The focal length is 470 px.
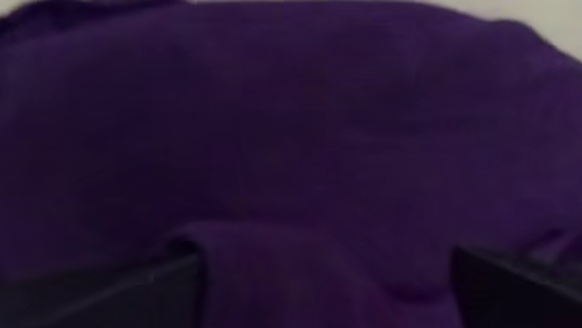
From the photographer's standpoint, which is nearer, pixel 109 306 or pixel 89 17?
pixel 109 306

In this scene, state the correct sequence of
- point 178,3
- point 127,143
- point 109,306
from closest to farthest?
point 109,306, point 127,143, point 178,3

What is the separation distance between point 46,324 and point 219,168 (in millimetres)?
105

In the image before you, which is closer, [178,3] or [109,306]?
[109,306]

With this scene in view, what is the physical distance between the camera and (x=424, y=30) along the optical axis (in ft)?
0.696

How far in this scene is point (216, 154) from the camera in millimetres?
153

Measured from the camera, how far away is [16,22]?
0.138 m

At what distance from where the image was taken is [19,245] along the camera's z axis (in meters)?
0.131

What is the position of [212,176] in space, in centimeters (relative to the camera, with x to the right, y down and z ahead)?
(-2.6, 0.4, 15.2)

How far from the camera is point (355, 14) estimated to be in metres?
0.198

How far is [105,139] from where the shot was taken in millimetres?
140

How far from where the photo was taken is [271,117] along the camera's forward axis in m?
0.162

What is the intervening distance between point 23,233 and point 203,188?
0.062 meters

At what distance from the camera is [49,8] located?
14.4 centimetres

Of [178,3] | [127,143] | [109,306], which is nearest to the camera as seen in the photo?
[109,306]

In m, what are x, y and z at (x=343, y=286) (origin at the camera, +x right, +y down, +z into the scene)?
(0.019, 0.045, 0.169)

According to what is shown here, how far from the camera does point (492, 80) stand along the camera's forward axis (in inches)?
8.54

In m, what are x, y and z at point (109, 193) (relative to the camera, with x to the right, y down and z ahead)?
(-0.058, 0.010, 0.141)

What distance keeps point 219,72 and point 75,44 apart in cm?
5.0

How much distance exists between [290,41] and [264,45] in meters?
0.012

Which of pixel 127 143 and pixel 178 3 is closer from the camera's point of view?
pixel 127 143

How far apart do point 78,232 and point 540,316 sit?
0.424ft

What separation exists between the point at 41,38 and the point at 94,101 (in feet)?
0.098
